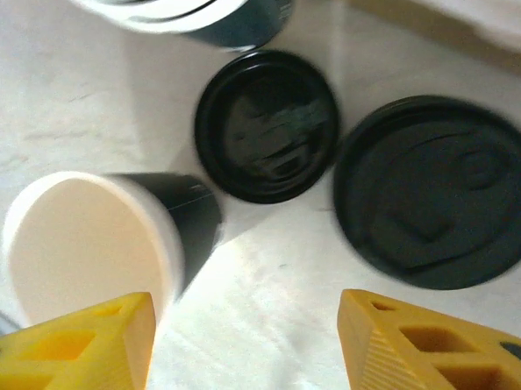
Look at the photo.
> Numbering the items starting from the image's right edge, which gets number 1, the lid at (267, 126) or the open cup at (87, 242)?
The lid
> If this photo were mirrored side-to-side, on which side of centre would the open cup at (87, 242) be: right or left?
Right
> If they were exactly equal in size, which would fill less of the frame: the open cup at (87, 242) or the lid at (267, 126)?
The lid
